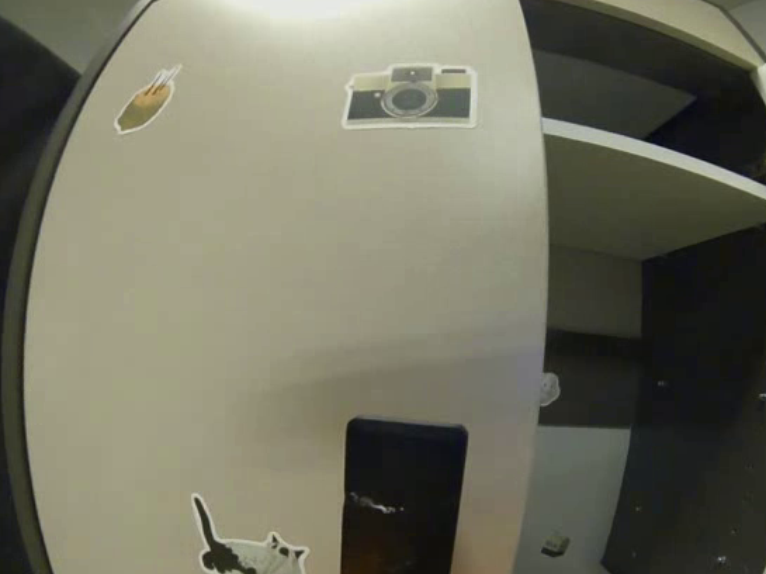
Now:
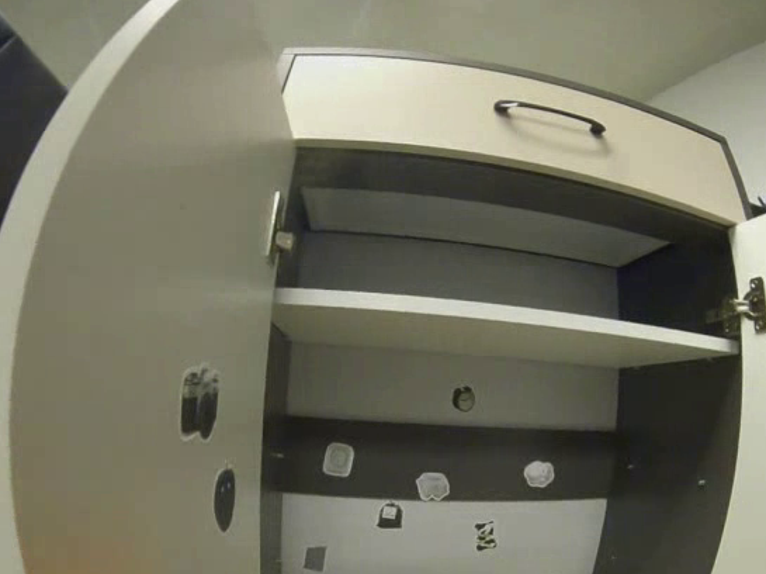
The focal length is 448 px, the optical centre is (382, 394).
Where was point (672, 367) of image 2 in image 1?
[710, 247]
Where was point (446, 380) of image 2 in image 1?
hidden
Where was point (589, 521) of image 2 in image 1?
[608, 458]
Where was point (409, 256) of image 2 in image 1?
hidden
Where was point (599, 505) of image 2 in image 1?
[621, 437]
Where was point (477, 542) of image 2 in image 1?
hidden
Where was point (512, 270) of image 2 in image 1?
hidden
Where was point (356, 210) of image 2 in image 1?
hidden
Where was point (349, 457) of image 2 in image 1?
hidden
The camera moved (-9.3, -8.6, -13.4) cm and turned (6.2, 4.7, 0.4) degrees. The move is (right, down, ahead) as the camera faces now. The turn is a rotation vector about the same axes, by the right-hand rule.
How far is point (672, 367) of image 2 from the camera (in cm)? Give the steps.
Same point in image 1: (710, 247)
Lens distortion: too large to triangulate
Depth by eye ≈ 49.9 cm
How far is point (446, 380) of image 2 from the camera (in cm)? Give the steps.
Same point in image 1: hidden, so can't triangulate
Depth by eye ≈ 61.9 cm
